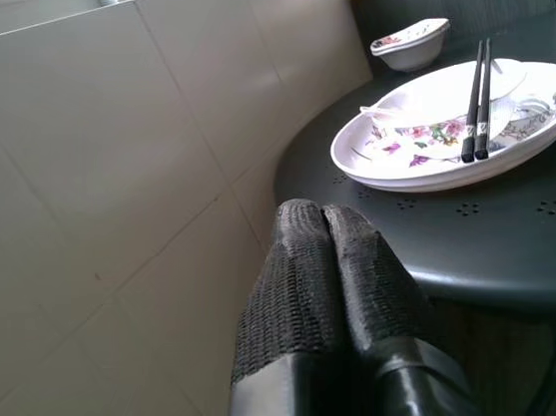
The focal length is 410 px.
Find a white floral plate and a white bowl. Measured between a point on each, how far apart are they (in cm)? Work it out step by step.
White floral plate: pixel (548, 97), depth ≈ 34.1 cm
White bowl: pixel (412, 47), depth ≈ 64.8 cm
Offset across the image ≈ 14.3 cm
Depth offset = 64.8 - 34.1 = 30.7 cm
Distance = √(offset across the image² + depth offset²) = √(14.3² + 30.7²) = 33.9 cm
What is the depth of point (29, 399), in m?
0.303
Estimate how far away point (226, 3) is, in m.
0.541
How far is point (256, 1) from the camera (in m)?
0.599
